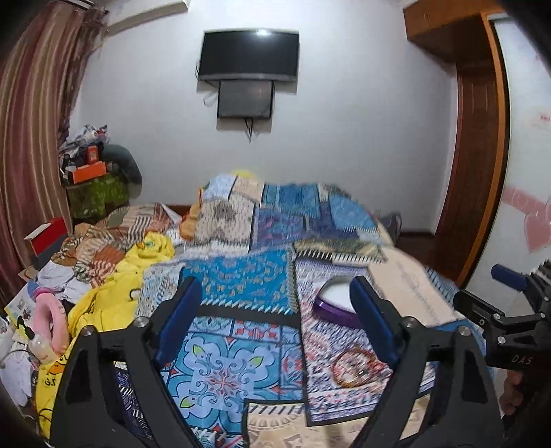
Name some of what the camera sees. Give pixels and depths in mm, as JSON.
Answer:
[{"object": "heart-shaped box", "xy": [332, 302], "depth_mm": 303}]

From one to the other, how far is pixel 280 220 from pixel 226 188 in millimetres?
267

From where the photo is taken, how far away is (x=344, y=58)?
1.25m

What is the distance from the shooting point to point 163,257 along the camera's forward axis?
0.54 metres

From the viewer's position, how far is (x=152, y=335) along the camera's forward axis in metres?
0.06

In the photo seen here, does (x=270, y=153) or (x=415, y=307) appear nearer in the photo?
(x=415, y=307)

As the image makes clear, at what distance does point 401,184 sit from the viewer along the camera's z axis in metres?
1.72

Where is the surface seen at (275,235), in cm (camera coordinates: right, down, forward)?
(-0.2, 4.1, 66.5)

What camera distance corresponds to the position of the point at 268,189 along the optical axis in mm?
960

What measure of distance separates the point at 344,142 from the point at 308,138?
300mm

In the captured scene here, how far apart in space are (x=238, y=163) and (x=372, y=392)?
62.81 inches

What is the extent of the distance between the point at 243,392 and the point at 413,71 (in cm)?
232.4

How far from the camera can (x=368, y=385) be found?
7.03 inches

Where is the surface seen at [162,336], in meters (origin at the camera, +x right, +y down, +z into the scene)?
(-0.043, 0.043, 0.063)

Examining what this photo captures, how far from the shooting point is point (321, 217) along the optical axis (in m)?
0.87

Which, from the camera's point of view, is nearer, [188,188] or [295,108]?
[295,108]

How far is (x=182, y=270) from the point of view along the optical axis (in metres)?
0.38

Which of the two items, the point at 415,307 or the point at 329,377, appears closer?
the point at 329,377
